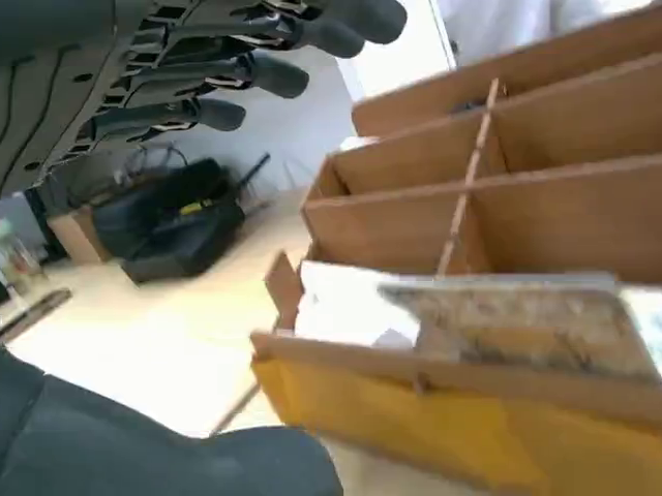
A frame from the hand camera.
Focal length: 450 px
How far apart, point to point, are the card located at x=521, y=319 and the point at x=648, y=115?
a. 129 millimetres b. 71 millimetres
a. 129 millimetres
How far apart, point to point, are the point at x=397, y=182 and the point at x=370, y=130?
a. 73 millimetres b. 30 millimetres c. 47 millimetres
c. 47 millimetres
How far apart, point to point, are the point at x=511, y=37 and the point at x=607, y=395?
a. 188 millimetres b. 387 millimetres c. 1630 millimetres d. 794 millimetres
d. 794 millimetres
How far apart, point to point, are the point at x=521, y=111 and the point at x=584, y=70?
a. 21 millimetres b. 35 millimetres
b. 35 millimetres
